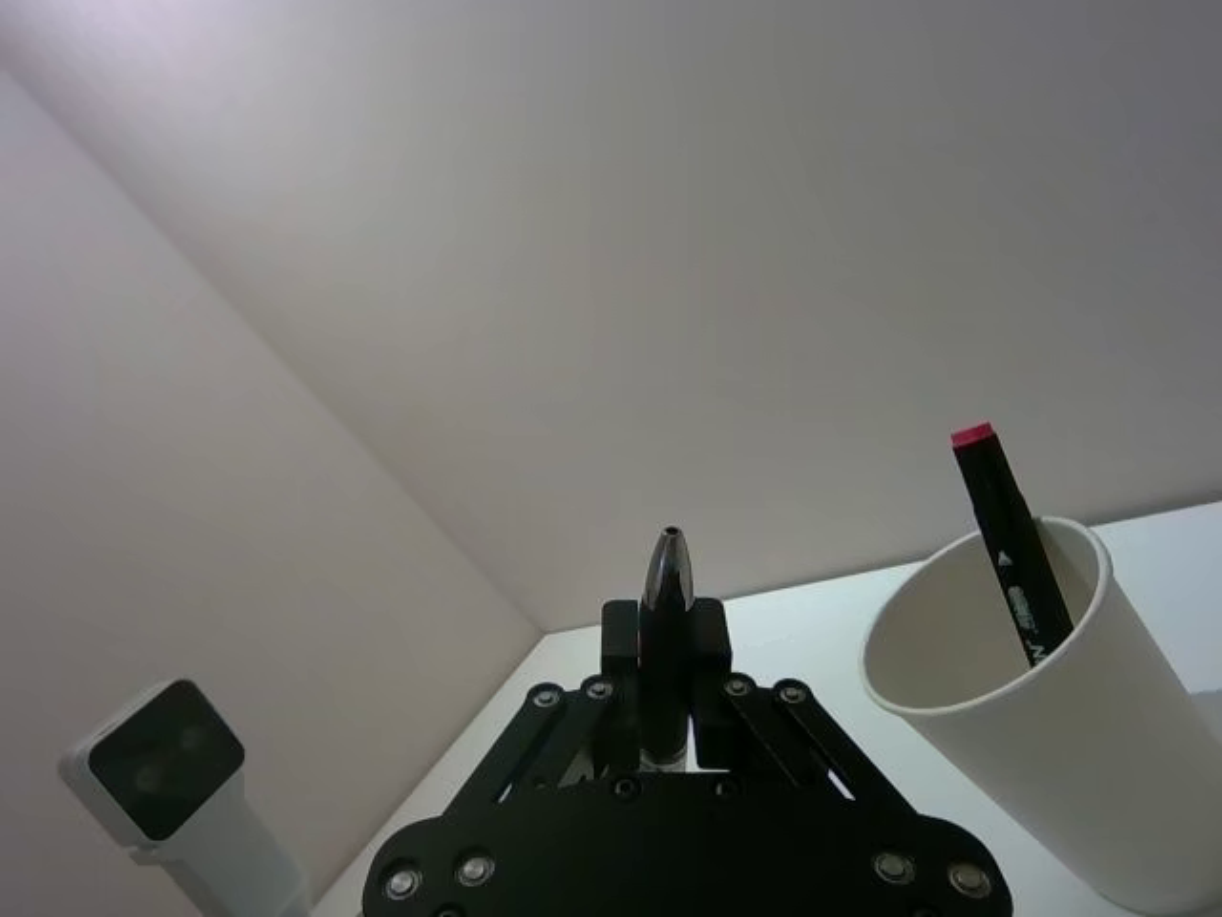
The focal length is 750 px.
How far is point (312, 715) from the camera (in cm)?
85.9
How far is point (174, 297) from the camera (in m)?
0.89
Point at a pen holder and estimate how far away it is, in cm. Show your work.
Pixel: (1089, 744)
Edges: (1005, 808), (1150, 638)
Apparent size = √((1150 - 1005)² + (808 - 638)²) = 223 px
Physical size ≈ 6.9 cm
Depth = focal length · physical size / apparent size = 750 · 6.9 / 223 = 23.2 cm
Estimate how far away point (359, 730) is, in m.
0.89
